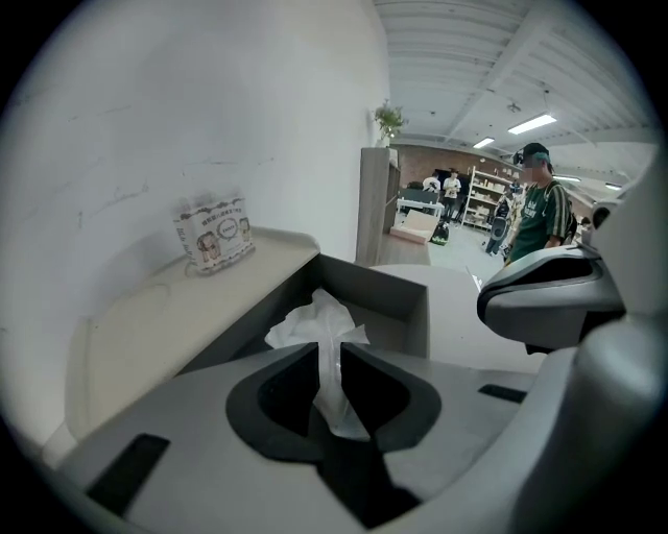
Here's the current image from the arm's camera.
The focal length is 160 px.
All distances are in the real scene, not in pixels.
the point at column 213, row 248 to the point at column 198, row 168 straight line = 134 mm
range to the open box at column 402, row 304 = 157 mm
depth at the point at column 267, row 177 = 255 mm
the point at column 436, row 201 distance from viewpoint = 2678 mm
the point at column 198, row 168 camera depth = 146 mm
